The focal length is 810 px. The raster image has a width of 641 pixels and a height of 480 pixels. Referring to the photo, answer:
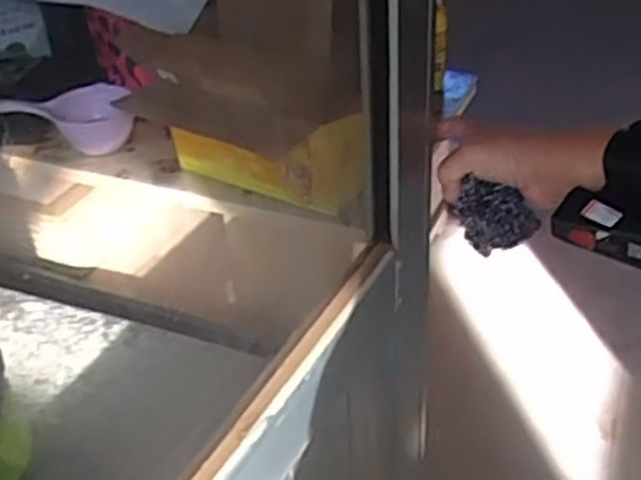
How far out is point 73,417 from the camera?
1.130 metres

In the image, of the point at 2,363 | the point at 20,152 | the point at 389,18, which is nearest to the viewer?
the point at 389,18

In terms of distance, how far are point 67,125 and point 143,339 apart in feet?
2.127

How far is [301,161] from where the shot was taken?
1.471 m

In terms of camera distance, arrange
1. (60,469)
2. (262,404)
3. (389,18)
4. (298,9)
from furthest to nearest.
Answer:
(298,9) > (60,469) > (389,18) > (262,404)

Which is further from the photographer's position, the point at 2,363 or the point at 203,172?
the point at 203,172

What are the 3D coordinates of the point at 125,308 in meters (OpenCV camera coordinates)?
(-0.460, 0.162, 1.929)

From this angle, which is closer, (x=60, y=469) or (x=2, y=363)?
(x=60, y=469)

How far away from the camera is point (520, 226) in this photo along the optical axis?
0.615 m

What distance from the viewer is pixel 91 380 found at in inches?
47.69

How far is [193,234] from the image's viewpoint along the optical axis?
81.94 inches

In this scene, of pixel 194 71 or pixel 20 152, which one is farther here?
pixel 20 152

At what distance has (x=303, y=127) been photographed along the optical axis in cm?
155.9

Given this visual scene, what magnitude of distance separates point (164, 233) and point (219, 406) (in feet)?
3.212

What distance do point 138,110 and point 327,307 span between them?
103.7cm

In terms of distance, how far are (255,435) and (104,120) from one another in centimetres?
139.4

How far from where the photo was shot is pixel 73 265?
6.738 feet

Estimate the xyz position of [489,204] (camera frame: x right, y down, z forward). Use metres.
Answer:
(0.131, -0.027, 0.618)

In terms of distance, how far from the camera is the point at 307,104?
153.4 centimetres

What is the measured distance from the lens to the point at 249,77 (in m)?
1.501

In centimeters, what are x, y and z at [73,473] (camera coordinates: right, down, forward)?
(-31.4, 29.7, 104.4)

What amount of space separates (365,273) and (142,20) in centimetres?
121.5

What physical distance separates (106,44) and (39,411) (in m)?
0.928
